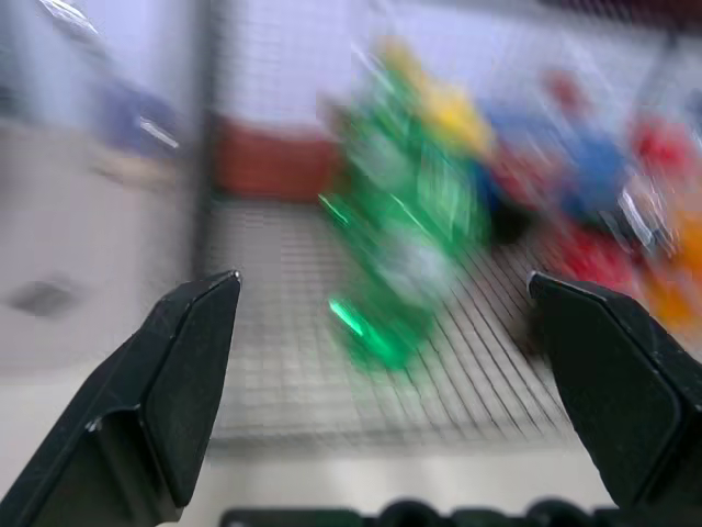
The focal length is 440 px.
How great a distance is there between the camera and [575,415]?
85 millimetres

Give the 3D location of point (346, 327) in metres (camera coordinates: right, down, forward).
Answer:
(-0.003, 0.040, 0.278)

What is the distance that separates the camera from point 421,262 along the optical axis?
0.710 ft

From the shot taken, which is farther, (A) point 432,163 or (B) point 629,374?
(A) point 432,163

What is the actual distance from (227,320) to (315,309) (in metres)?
0.22

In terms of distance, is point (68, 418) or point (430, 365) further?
point (430, 365)

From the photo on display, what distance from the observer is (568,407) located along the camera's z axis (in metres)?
0.09

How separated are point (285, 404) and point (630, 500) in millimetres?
201

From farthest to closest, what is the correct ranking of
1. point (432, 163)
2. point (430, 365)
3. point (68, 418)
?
point (430, 365) → point (432, 163) → point (68, 418)

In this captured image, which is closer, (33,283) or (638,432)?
(638,432)

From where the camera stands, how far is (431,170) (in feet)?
0.68

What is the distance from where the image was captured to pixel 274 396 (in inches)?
9.90

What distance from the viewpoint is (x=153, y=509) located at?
68 millimetres

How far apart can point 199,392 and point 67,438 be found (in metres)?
0.02

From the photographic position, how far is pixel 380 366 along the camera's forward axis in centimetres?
27.5

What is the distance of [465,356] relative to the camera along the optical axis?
0.993 ft

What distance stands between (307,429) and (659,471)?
195 mm

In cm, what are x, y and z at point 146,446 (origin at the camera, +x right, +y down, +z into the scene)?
(-2.9, 2.6, 6.1)

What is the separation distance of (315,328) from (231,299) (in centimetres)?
20.6

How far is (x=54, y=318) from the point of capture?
28.1 cm

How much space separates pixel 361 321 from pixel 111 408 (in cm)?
20.8

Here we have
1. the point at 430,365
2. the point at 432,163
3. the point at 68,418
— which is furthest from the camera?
the point at 430,365

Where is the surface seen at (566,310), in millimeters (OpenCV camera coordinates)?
(45, 9, 89)
